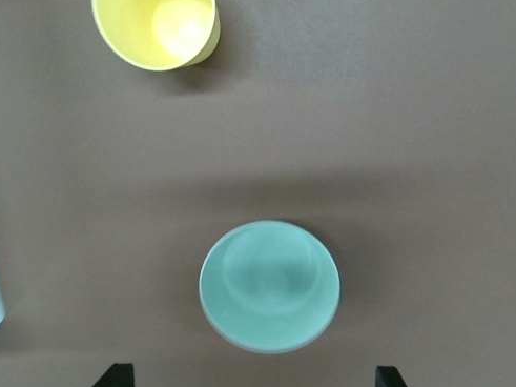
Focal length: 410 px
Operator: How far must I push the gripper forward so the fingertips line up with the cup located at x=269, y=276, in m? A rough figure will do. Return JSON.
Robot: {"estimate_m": 0.22}
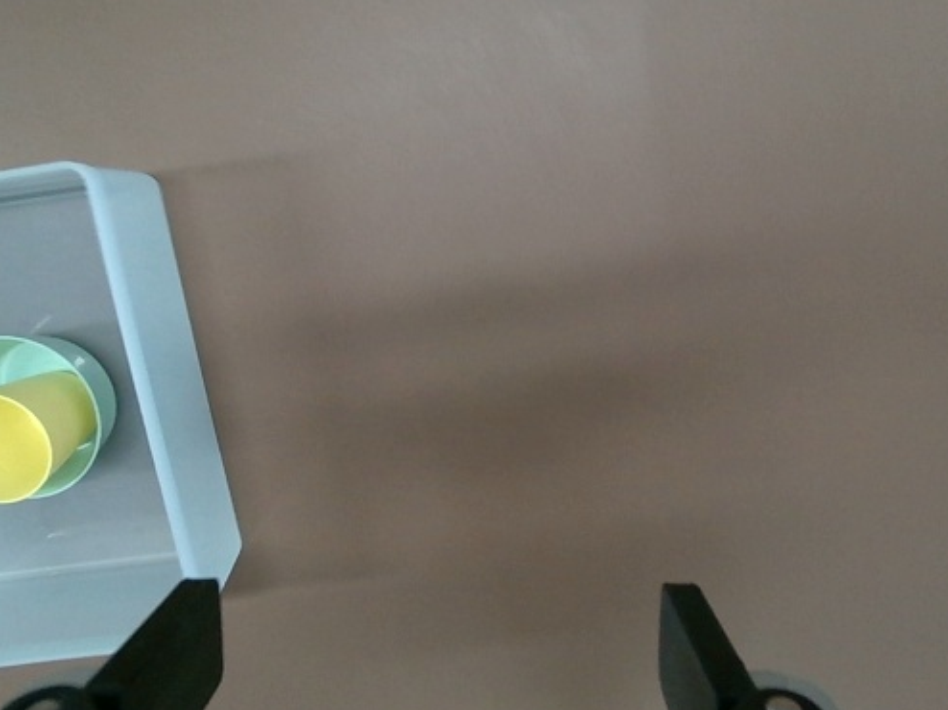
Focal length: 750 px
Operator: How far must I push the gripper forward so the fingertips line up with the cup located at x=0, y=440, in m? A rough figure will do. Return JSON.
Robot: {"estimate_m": 0.30}
